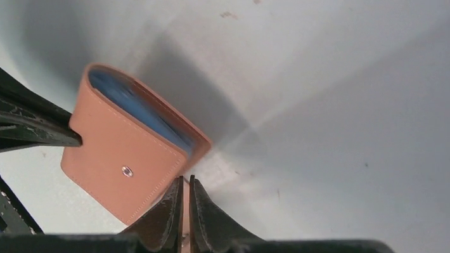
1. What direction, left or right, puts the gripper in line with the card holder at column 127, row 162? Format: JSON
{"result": "left"}
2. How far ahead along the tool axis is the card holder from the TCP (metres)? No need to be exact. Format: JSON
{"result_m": 0.02}
